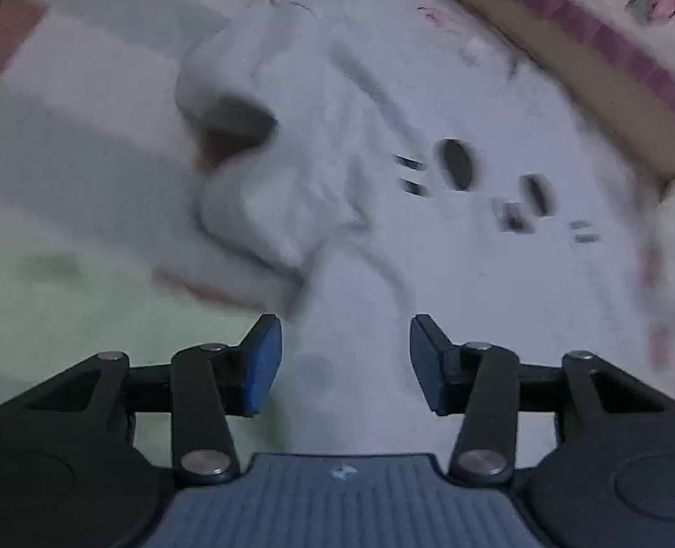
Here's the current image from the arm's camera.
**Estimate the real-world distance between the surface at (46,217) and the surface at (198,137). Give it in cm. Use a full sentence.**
In the real scene, the surface at (46,217) and the surface at (198,137) are separated by 10.7 cm, point to point.

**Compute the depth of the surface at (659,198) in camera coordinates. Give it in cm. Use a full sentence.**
The z-distance from the camera to the surface at (659,198) is 68.0 cm.

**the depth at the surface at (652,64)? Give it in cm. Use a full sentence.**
In camera coordinates, the surface at (652,64) has a depth of 49.6 cm.

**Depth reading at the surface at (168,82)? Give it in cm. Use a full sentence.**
The range from the camera to the surface at (168,82) is 27.4 cm.

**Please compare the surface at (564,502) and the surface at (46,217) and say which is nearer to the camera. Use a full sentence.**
When the surface at (564,502) and the surface at (46,217) are compared by distance to the camera, the closer is the surface at (564,502).

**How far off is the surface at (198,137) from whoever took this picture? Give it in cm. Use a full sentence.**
The camera sees the surface at (198,137) at a depth of 27.8 cm.

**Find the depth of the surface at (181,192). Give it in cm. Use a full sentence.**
The depth at the surface at (181,192) is 26.5 cm.

